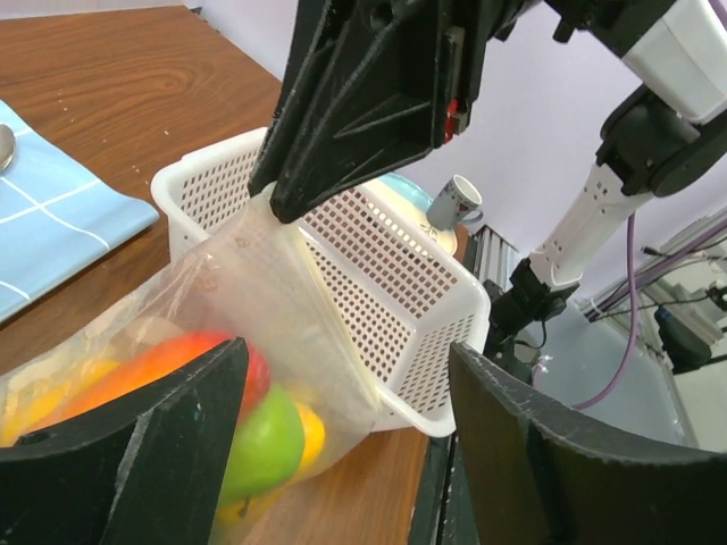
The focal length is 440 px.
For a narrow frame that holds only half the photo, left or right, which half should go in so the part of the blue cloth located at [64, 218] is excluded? right
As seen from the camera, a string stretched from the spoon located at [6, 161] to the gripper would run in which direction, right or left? right
